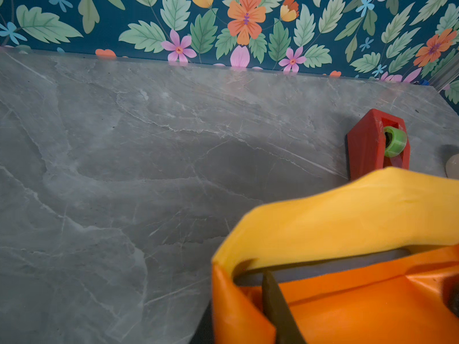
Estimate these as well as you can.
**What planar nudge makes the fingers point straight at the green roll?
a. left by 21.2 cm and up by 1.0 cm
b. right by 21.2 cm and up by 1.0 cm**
b

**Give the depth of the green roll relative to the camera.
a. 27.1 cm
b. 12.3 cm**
a

